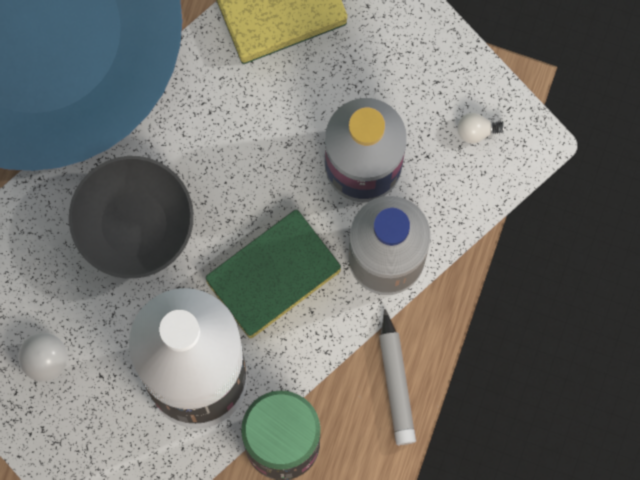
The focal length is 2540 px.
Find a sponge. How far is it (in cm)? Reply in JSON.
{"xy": [273, 273], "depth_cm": 222.9}
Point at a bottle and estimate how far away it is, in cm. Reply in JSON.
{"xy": [364, 149], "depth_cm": 213.2}
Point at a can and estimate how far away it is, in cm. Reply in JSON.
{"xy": [281, 435], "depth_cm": 210.6}
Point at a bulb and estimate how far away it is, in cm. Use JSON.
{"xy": [477, 127], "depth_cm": 225.0}
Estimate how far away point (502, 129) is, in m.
2.260
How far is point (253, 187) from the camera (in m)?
2.267
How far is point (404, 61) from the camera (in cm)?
228.7
